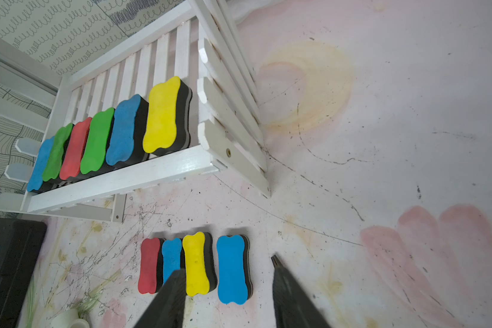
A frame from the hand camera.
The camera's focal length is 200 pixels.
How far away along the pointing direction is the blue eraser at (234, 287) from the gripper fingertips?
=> 9 cm.
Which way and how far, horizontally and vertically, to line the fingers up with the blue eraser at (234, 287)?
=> 1 cm to the right, then 14 cm down.
